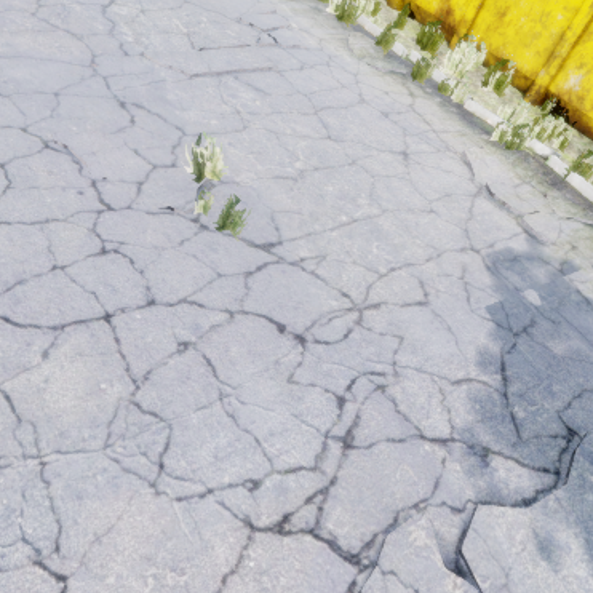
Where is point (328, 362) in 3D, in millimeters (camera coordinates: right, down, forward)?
(211, 441, 3639)

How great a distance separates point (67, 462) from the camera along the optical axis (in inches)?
107

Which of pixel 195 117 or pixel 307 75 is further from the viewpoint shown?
pixel 307 75

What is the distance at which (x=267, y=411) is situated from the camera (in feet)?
10.7

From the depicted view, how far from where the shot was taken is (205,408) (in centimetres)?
314

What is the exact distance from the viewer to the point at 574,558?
3157mm

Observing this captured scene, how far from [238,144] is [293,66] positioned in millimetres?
2374

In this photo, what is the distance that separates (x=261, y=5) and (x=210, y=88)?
3264 millimetres

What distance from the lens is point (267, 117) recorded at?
5.69 metres

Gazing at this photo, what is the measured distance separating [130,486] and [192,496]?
13.0 inches

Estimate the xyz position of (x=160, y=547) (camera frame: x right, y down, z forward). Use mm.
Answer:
(-677, 1219, 2590)

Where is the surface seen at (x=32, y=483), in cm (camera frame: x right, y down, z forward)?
(-134, 93, 260)

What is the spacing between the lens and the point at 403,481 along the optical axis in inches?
126

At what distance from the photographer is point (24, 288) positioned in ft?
10.9

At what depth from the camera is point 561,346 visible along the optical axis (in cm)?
445

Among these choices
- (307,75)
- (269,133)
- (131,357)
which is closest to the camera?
(131,357)

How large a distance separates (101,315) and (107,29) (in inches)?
180

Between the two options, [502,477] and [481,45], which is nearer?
[502,477]

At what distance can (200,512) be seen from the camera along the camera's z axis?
275 cm

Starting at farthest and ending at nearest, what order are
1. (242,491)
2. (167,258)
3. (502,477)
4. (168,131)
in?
(168,131)
(167,258)
(502,477)
(242,491)

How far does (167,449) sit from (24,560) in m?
0.81

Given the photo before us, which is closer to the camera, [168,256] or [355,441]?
[355,441]

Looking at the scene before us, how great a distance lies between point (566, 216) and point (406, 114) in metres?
2.34
